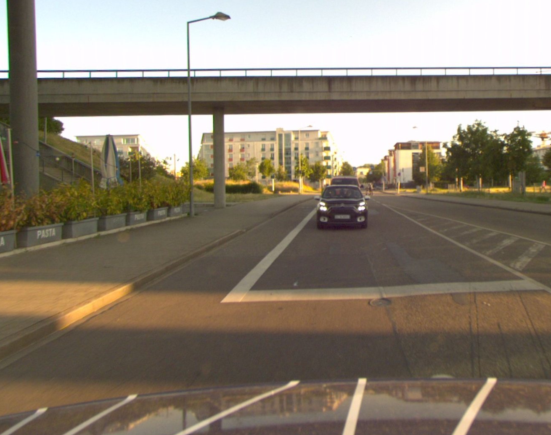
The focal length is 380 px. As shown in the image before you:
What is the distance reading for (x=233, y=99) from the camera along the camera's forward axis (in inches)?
790

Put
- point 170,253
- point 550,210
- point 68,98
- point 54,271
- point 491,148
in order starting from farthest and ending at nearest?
point 491,148 > point 68,98 > point 550,210 > point 170,253 > point 54,271

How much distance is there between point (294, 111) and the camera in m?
21.9

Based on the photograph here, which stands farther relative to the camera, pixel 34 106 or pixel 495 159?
pixel 495 159

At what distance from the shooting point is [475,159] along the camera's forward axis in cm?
3506

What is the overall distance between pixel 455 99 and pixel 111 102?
1746cm

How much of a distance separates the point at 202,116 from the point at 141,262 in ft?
55.4

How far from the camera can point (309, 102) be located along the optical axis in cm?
1954

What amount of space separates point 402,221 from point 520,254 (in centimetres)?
753

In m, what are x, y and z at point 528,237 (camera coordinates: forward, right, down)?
(9.81, 7.31, 0.64)

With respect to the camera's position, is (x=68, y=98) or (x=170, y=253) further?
(x=68, y=98)

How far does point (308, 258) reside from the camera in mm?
8596

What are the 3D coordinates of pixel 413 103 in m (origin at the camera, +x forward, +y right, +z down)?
(18.64, 7.26, -5.96)

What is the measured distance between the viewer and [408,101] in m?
18.4

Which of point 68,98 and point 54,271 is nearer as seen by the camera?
point 54,271

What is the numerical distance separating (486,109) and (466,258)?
16626 millimetres

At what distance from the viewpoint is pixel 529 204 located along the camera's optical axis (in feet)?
71.9

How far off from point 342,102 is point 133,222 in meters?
11.2

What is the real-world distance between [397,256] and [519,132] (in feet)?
86.9

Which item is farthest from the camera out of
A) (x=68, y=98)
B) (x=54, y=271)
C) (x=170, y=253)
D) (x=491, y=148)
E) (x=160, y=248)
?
(x=491, y=148)

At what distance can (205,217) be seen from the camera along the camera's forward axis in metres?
18.1

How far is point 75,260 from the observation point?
9.25 meters

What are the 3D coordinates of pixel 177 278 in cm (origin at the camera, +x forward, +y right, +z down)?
(755, -162, 108)
